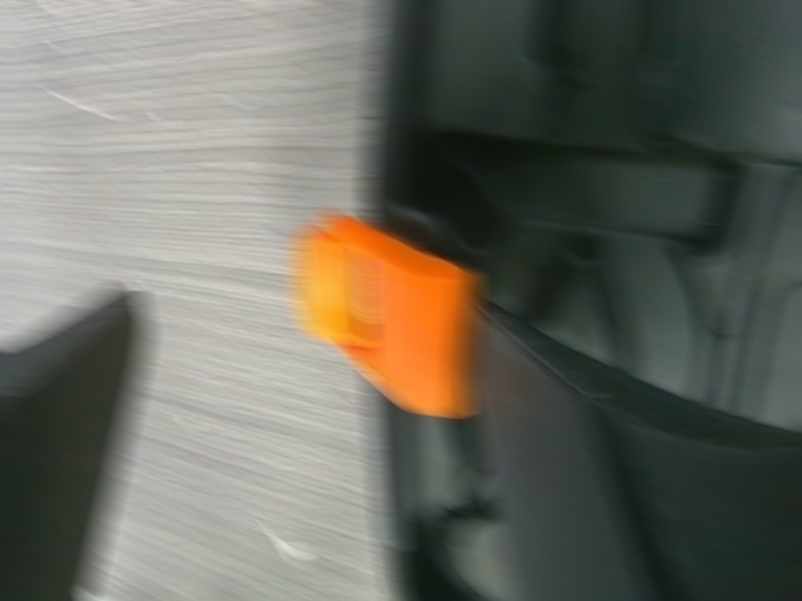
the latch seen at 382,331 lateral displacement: right: 1.8 centimetres
